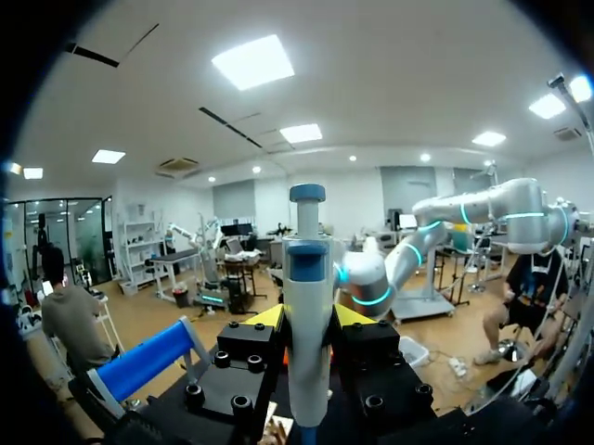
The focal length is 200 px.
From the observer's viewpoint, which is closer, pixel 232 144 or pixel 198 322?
pixel 198 322

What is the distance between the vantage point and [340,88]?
1748mm

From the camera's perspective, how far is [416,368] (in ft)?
3.20

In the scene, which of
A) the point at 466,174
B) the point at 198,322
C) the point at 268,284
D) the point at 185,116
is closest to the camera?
the point at 185,116

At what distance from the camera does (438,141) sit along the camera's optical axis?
2984 millimetres

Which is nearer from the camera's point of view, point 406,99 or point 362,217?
point 406,99

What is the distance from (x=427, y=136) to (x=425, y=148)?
473 millimetres

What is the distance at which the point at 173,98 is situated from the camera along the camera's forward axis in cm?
136.6

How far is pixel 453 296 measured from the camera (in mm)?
2171

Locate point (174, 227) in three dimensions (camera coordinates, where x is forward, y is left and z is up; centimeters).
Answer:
(237.8, 190.1, 6.3)

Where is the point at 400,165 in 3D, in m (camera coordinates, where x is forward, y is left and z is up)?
(4.770, -2.583, 1.829)

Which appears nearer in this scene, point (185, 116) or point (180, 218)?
point (185, 116)

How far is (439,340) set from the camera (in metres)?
1.37

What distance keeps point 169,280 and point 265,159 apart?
11.643ft

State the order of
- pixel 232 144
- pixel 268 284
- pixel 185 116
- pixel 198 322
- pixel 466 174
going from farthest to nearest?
1. pixel 466 174
2. pixel 268 284
3. pixel 232 144
4. pixel 198 322
5. pixel 185 116

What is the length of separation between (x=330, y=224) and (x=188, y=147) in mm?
3921

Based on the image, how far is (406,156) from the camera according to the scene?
3924mm

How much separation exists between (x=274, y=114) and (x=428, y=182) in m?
4.68

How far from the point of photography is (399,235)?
15.315 ft

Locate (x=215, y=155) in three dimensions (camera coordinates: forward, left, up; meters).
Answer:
(3.447, 1.815, 1.539)

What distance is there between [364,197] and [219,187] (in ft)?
14.58

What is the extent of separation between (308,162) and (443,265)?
356.9 cm

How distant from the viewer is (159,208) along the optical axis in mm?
4009
